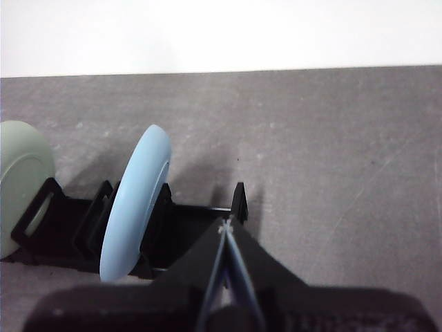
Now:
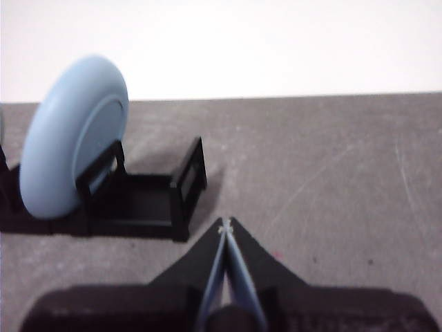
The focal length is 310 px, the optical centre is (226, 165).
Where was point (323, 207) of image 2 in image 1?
[359, 249]
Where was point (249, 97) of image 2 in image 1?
[281, 68]
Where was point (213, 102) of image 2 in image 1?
[242, 79]
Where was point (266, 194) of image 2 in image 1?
[305, 229]
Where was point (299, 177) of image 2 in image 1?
[336, 206]
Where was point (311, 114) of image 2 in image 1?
[349, 102]
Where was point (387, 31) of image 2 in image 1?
out of view
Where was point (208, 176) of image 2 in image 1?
[248, 202]
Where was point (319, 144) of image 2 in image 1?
[356, 155]
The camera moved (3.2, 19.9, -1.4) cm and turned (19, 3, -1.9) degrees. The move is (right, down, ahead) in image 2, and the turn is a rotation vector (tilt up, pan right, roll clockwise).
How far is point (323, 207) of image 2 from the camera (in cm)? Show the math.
Same point in image 1: (359, 249)
Lens distortion: small
Without the rotation = (359, 249) rotated by (-19, -3, 1.9) degrees = (355, 377)
Shift in y = 377 - 207 = 170 px
Pixels from centre = 377 - 165 = 212 px
Depth = (focal length × move down - pixels from centre × move ahead) / shift = (310 × 19.9 - 212 × (-1.4)) / 170 = (6169 - (-296.8)) / 170 = 6465.8 / 170 = 38.0 cm
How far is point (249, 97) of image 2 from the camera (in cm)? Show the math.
Same point in image 1: (281, 68)
Lens distortion: small
Without the rotation = (281, 68) rotated by (-19, -3, 1.9) degrees = (264, 176)
Shift in y = 176 - 97 = 79 px
Pixels from centre = 176 - 165 = 11 px
Depth = (focal length × move down - pixels from centre × move ahead) / shift = (310 × 19.9 - 11 × (-1.4)) / 79 = (6169 - (-15.4)) / 79 = 6184.4 / 79 = 78.3 cm
